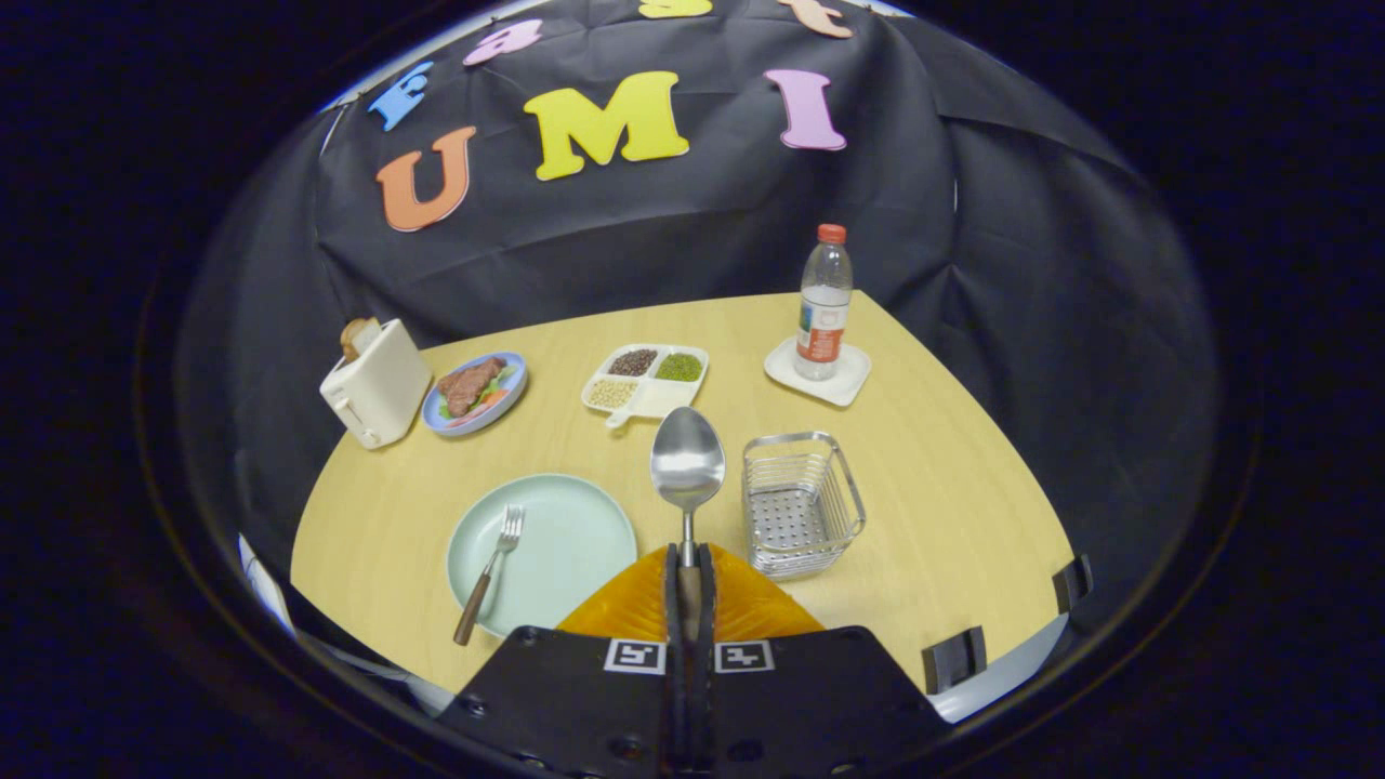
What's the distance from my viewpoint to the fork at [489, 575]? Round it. About 0.24 m.
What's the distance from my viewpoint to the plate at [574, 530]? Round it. About 0.30 m.
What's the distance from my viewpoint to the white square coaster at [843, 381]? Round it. About 0.45 m.
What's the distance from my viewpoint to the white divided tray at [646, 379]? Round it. About 0.47 m.
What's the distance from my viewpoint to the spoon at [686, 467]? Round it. About 0.17 m.
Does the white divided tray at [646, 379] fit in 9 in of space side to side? Yes.
